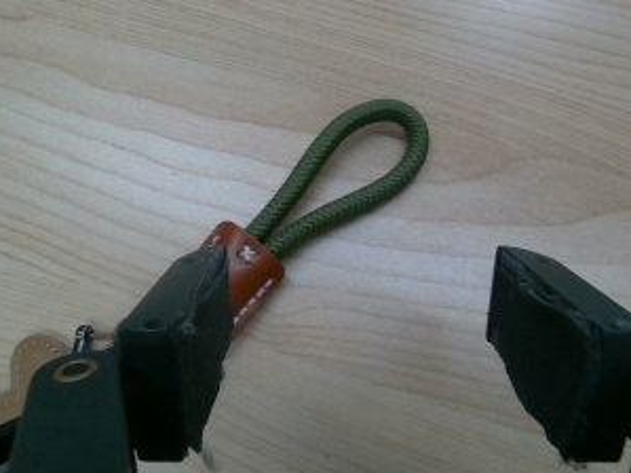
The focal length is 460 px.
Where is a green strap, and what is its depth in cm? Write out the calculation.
Position in the image: (338, 212)
Endpoints: (272, 249), (412, 109)
Apparent size = sqrt((412 - 272)**2 + (249 - 109)**2) = 198 px
True size ~ 6.3 cm
Distance = focal length * true size / apparent size = 460 * 6.3 / 198 = 14.6 cm
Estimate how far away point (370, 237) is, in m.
0.146
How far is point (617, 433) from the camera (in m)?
0.066
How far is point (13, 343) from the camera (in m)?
0.142
